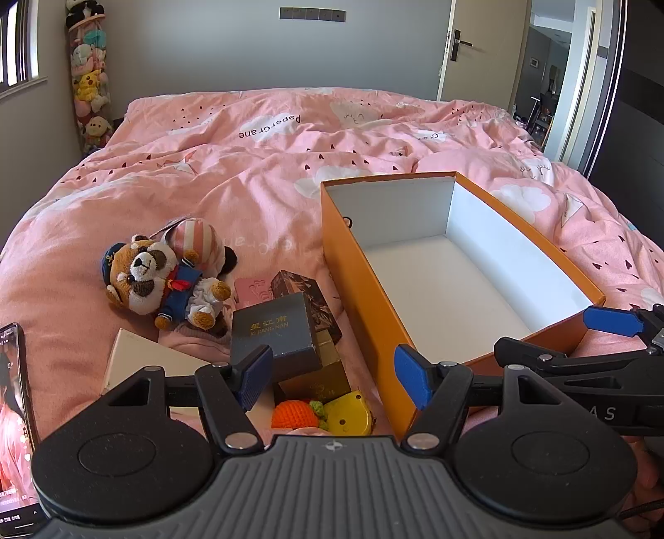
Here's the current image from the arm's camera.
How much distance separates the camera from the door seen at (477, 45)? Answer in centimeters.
about 158.5 cm

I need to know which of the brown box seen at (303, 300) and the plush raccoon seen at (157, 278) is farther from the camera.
the brown box

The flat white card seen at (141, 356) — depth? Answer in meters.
about 0.205 m

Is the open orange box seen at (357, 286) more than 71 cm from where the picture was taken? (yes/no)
no

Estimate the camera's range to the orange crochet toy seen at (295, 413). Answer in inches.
about 9.2 in

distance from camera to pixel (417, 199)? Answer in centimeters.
about 44.3 cm

